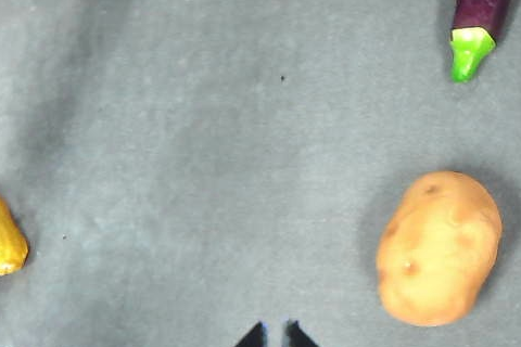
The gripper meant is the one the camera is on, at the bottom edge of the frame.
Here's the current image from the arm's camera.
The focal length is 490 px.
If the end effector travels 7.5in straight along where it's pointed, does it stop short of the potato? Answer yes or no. No
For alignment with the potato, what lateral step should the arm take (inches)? Right by 3.4in
